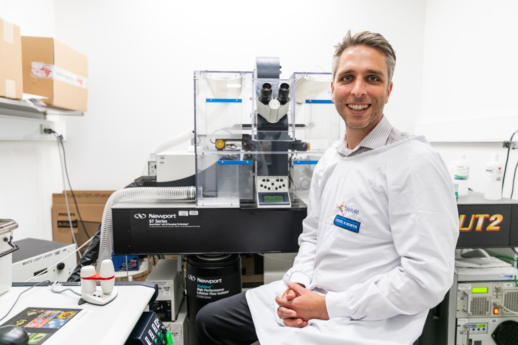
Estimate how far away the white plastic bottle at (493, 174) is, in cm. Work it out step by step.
Edges: (494, 154), (492, 200)
True size ≈ 22.9 cm
Size in pixels = √((494 − 492)² + (200 − 154)²) = 46 px
Focal length ≈ 300 px
Distance = focal length × true size ÷ size in pixels = 300 × 22.9 ÷ 46 = 149.3 cm
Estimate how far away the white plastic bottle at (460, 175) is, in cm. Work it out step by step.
Edges: (460, 155), (460, 196)
True size ≈ 21.7 cm
Size in pixels = 196 − 155 = 41 px
Distance = focal length × true size ÷ size in pixels = 300 × 21.7 ÷ 41 = 158.8 cm
